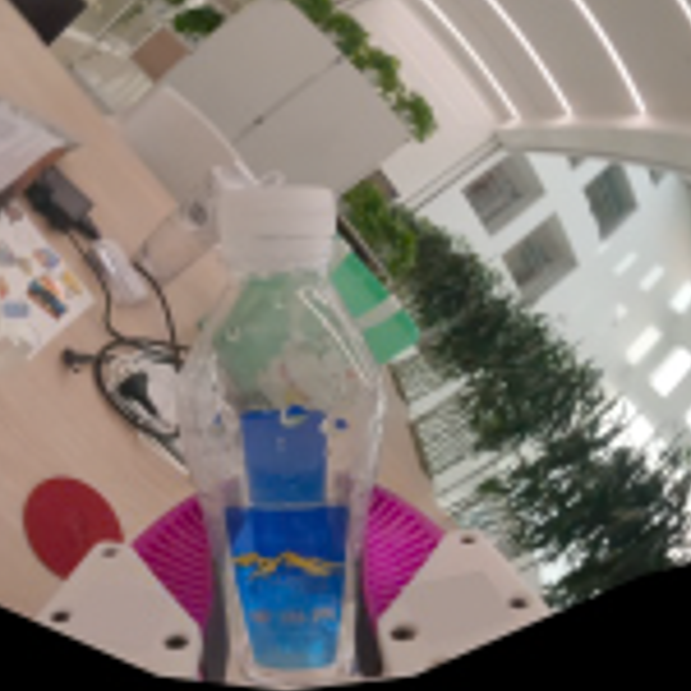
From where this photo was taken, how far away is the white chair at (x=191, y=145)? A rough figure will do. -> ~3 feet
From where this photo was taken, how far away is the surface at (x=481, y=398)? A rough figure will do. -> ~10 feet
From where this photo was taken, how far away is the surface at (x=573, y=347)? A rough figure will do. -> ~9 feet
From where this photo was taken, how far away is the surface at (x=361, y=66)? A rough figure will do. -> ~8 feet
